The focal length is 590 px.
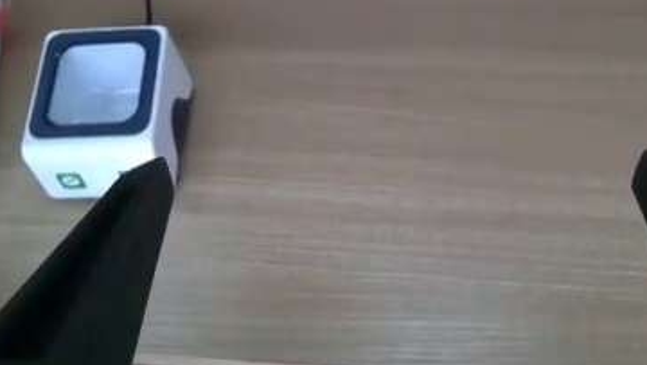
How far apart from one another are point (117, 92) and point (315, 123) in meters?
0.150

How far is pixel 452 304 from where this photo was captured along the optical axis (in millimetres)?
398

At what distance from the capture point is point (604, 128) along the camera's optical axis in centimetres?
47.1

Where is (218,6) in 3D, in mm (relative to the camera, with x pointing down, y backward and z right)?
(-164, -563, -97)

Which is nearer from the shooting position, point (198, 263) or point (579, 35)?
point (198, 263)

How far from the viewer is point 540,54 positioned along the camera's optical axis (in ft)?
1.693

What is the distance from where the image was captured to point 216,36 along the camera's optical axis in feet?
1.781

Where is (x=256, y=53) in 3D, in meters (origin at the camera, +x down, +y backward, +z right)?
(-0.114, -0.529, -0.059)

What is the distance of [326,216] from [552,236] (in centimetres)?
16.6

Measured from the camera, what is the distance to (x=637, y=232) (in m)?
0.421

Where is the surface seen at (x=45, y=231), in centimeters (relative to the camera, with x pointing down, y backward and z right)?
(3.6, -44.0, -20.2)

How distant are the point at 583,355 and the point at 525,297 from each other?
5.2cm

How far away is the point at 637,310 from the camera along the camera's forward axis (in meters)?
0.388

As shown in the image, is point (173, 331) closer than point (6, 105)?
Yes

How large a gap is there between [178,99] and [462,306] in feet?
0.874

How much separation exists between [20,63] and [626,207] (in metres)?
0.519

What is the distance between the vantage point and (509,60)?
1.685 ft

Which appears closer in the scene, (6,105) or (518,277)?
(518,277)

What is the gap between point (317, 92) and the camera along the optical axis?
0.502 meters

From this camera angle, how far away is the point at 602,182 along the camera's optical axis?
44.4 centimetres

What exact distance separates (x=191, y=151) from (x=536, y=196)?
26.9 centimetres
